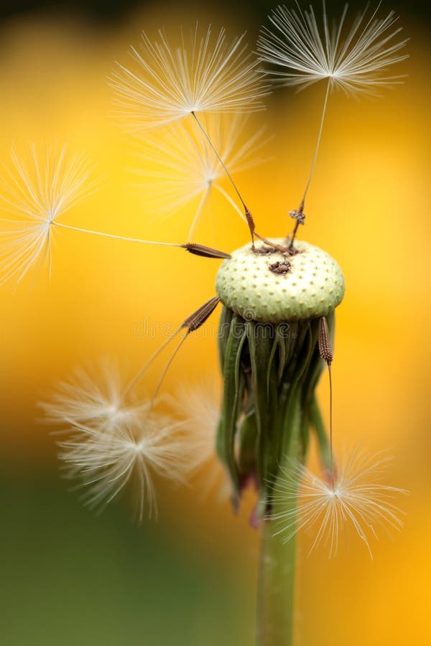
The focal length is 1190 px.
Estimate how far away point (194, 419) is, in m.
0.119
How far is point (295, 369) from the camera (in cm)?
9.0
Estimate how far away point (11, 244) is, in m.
0.100
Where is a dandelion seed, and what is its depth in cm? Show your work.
Location: (186, 80)
Opposite edges: (116, 91), (256, 68)
Span in pixels = sqrt((256 - 116)**2 + (91 - 68)**2) = 142 px
Real span ~ 1.2 cm
Depth = focal length * real span / span in pixels = 1190 * 1.2 / 142 = 10.1 cm
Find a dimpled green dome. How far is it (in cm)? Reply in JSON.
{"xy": [280, 287], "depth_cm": 8.4}
